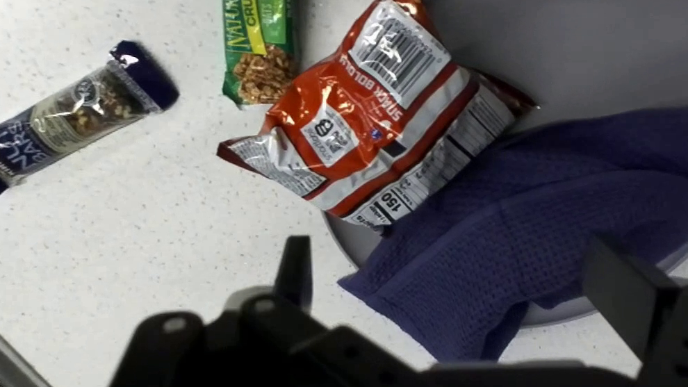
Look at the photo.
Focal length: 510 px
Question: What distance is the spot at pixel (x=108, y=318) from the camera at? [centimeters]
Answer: 42.7 centimeters

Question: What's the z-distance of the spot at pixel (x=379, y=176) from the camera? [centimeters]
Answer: 27.2 centimeters

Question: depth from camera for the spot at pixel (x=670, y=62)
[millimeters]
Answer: 285 millimeters

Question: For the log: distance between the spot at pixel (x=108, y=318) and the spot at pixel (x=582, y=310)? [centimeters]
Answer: 37.7 centimeters

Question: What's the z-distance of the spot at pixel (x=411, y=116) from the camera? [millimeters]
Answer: 252 millimeters

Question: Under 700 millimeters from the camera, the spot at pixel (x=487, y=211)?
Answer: Yes

